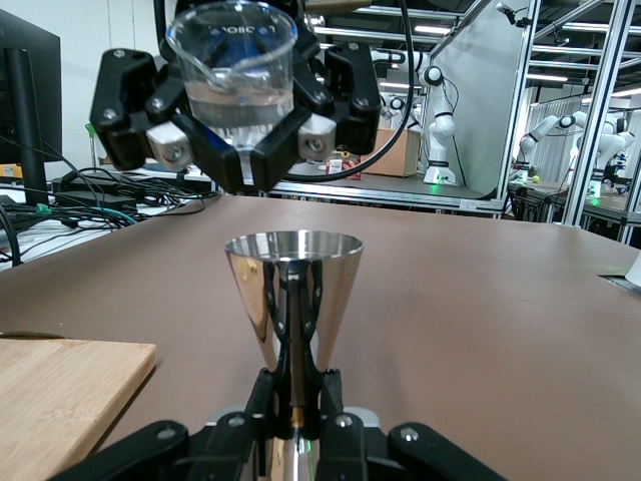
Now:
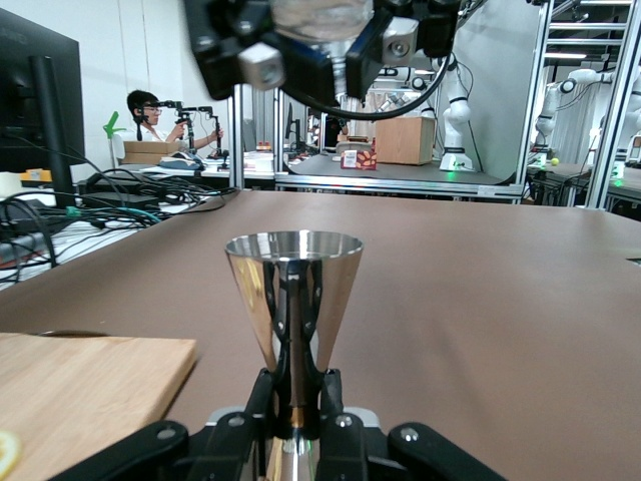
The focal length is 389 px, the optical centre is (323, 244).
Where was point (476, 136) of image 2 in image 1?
[460, 151]
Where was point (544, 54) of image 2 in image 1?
[526, 75]
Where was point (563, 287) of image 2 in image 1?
[535, 301]
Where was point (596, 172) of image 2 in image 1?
[572, 192]
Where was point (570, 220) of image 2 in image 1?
[547, 236]
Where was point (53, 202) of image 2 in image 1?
[23, 199]
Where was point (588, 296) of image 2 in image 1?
[558, 310]
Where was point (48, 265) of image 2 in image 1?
[10, 263]
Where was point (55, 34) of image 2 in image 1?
[34, 27]
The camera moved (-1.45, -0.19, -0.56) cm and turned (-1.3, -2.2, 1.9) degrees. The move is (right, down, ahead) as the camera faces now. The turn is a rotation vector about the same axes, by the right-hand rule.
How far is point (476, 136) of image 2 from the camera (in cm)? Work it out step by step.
In image 1: (460, 151)
Lens distortion: small
Without the rotation = (460, 151) rotated by (1.3, 2.2, -1.9) degrees = (475, 135)
Disparity in x = 475 - 476 = -1 px, too small to triangulate
Estimated depth ≈ 249.9 cm
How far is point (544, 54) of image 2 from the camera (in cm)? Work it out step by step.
In image 1: (526, 75)
Lens distortion: small
Without the rotation = (526, 75) rotated by (1.3, 2.2, -1.9) degrees = (542, 54)
Disparity in x = 542 - 544 = -2 px, too small to triangulate
Estimated depth ≈ 170.1 cm
